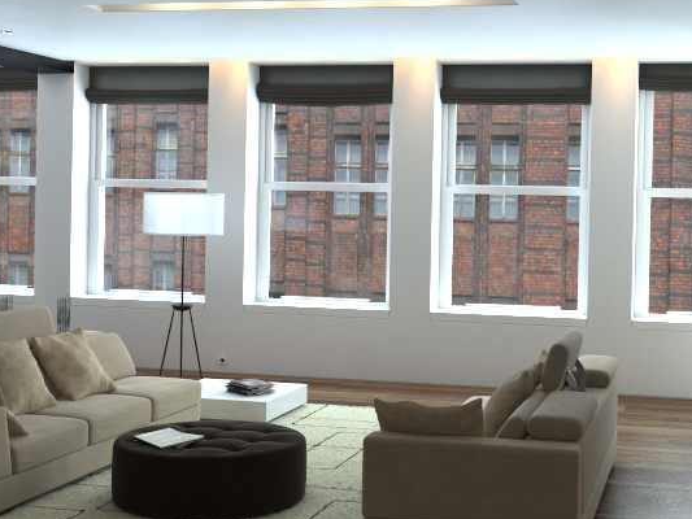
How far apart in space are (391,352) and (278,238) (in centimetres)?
166

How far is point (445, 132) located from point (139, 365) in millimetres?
3762

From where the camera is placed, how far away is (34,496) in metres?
6.44

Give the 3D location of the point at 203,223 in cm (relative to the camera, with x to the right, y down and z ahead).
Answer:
(-122, -31, 1009)

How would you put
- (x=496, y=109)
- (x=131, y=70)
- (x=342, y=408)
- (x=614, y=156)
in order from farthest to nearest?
(x=131, y=70)
(x=496, y=109)
(x=614, y=156)
(x=342, y=408)

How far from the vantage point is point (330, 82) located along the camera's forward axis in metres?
11.1

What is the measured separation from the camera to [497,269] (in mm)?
10764

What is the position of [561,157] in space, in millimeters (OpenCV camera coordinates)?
(2007, -949, 10582)

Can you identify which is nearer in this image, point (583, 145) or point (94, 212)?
point (583, 145)

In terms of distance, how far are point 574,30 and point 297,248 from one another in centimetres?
398

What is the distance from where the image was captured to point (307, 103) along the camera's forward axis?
1119cm

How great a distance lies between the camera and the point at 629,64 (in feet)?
32.8

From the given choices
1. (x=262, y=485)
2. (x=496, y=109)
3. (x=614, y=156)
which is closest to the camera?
(x=262, y=485)

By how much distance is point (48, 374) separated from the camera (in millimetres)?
7485

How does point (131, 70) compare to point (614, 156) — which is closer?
point (614, 156)

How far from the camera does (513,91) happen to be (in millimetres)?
10546

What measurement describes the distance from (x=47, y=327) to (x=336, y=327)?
3652 millimetres

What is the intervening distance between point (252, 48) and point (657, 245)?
4042 mm

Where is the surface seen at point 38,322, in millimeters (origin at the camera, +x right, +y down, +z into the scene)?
(-1983, 403, 7700)

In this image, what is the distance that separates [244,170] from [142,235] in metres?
1.44

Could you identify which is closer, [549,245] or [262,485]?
[262,485]

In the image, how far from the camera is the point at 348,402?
9.69m

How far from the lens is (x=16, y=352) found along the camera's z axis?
711 cm
